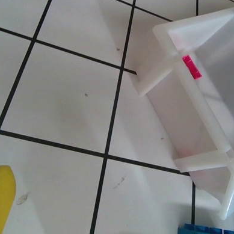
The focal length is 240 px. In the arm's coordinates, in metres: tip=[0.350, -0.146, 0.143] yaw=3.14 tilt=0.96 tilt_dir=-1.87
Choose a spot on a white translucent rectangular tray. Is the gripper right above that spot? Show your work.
White translucent rectangular tray: at (225, 101)
Spot straight below the gripper: (70, 191)
Gap right in the picture ≈ 0.183 m
Gap up in the picture ≈ 0.108 m
Picture right, in the arm's axes = (cos(yaw), sin(yaw)) = (cos(3.14), sin(3.14)) = (-1.000, 0.002)
Picture up, in the arm's axes = (-sin(yaw), cos(yaw)) = (-0.002, -1.000)
Move = gap right × picture right + gap up × picture up = 0.183 × (-1.000, 0.002) + 0.108 × (-0.002, -1.000) = (-0.183, -0.108) m
New position = tip + move = (0.350, -0.146) + (-0.183, -0.108) = (0.167, -0.254) m
Distance to move = √((-0.183)² + (-0.108)²) = 0.212 m
Lined up (within 0.02 m)? 0.212 ≥ 0.02, so no
